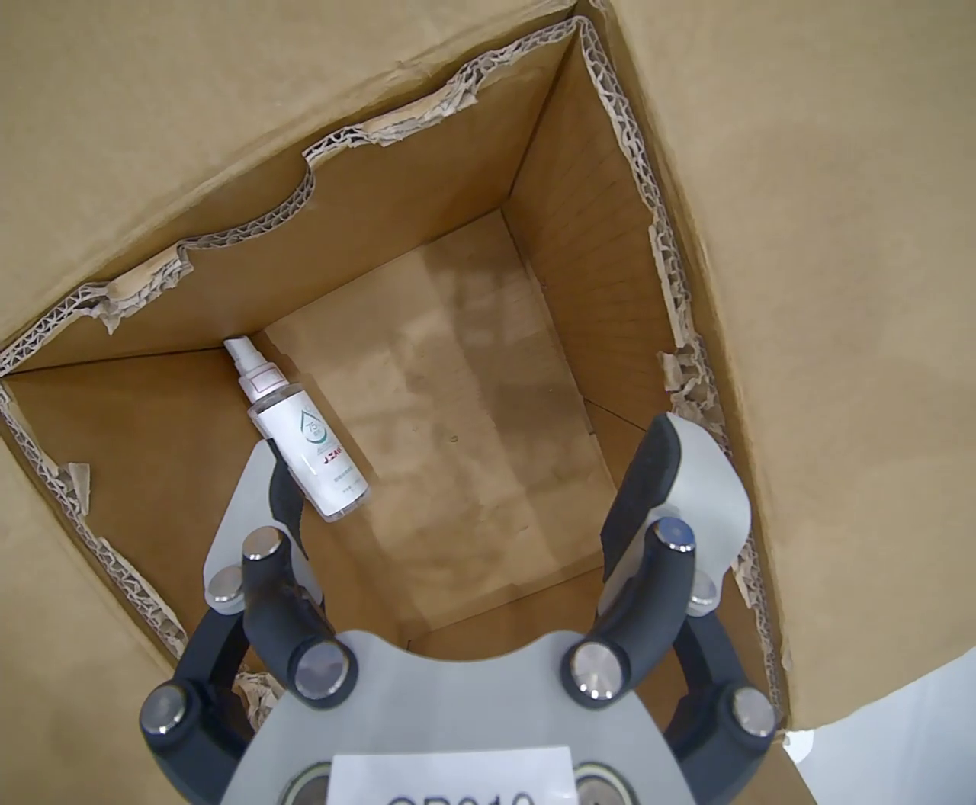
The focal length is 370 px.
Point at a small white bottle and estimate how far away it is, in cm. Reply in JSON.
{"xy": [283, 412], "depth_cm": 22.6}
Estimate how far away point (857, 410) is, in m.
0.118
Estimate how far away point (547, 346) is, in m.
0.266
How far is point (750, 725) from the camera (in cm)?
6.1
